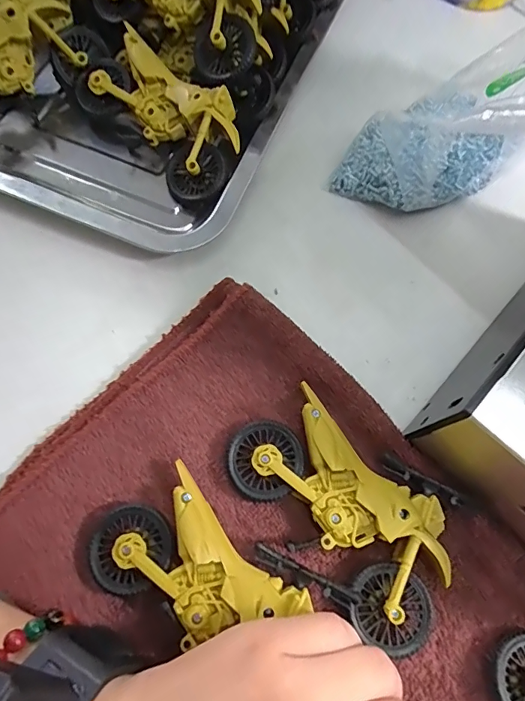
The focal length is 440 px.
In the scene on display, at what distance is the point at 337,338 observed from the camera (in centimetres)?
25.8

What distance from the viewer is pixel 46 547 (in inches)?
8.03

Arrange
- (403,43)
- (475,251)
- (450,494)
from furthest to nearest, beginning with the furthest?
(403,43), (475,251), (450,494)

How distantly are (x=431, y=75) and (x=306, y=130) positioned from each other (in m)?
0.13

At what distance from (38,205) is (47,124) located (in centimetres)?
8.2

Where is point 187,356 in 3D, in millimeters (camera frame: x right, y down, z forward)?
(-41, 3, 236)

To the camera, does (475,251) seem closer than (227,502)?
No

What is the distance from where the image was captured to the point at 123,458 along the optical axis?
0.22 meters

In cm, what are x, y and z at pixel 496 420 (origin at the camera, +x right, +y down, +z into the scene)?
(8.4, 2.5, 15.8)

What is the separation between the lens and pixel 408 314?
25.2cm

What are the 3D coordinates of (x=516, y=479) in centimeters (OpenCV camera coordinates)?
(11.2, 5.7, 19.4)

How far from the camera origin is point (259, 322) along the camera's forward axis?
23.8 cm

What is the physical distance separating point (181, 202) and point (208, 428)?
140mm

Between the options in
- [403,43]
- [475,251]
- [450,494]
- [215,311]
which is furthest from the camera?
[403,43]

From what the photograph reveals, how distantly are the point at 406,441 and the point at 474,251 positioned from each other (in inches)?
5.03

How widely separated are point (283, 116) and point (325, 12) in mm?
103

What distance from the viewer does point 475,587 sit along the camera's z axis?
8.19 inches

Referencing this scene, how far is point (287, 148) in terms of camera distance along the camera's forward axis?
27.6 centimetres

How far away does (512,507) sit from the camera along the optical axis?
0.20m

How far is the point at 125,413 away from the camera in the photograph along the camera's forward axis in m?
0.22

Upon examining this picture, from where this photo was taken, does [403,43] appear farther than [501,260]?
Yes

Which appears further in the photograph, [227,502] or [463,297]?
[463,297]
